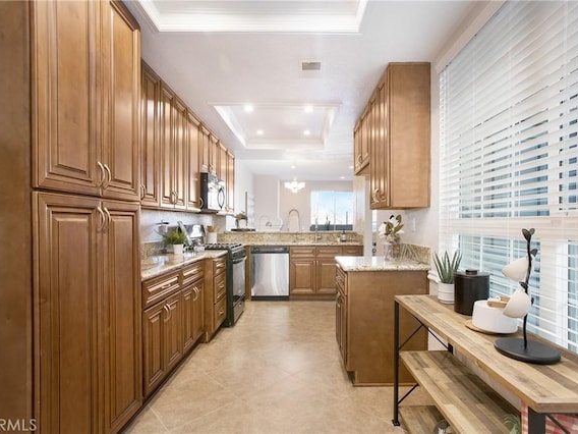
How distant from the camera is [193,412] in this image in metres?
1.96

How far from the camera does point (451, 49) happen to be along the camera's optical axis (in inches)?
76.3

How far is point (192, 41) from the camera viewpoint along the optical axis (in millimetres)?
1990

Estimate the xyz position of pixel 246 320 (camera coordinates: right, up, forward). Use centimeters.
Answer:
(-55, -133, 384)

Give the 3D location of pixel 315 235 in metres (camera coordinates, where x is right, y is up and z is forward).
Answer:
(0.47, -0.33, 5.23)

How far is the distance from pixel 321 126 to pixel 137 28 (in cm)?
293

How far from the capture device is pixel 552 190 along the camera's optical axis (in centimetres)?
121

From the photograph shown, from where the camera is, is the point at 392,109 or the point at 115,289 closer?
the point at 115,289

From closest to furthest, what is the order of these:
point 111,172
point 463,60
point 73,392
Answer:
point 73,392 → point 111,172 → point 463,60

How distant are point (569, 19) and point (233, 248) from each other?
3.41m

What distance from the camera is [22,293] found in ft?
3.51

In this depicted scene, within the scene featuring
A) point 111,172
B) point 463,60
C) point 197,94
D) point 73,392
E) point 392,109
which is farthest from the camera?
point 197,94

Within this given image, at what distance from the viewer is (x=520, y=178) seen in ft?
4.54

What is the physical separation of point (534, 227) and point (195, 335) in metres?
2.72

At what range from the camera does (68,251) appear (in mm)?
1245

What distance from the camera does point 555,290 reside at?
1215mm

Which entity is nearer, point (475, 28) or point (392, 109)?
point (475, 28)

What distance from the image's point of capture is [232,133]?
4119 millimetres

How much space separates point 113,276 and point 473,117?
2234 millimetres

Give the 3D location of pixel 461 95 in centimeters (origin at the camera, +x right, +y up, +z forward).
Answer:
(110, 78, 190)

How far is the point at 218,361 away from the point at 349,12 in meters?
2.89

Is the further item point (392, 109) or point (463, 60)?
point (392, 109)

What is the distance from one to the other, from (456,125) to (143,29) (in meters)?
2.11
